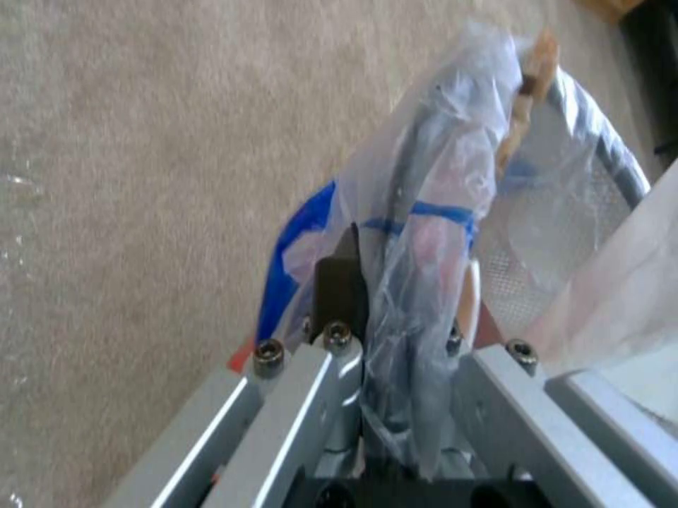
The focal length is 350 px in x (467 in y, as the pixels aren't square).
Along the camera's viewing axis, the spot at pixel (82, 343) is 34.0 centimetres out.
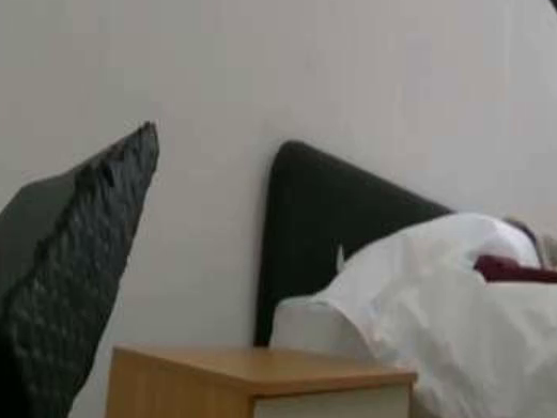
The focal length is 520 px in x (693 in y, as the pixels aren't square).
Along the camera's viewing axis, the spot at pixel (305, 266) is 139.5 centimetres out.
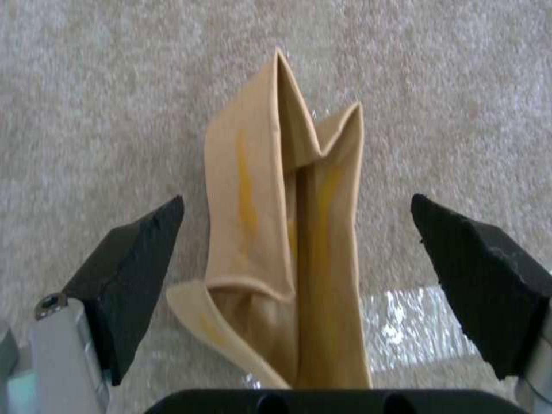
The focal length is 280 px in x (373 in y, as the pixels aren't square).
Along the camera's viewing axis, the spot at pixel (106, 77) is 20.7 centimetres out.
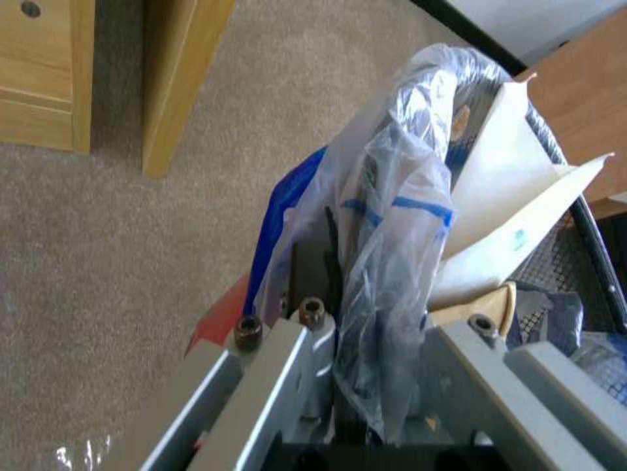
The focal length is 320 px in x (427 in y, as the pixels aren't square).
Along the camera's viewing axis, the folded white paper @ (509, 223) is 13.4 centimetres out.
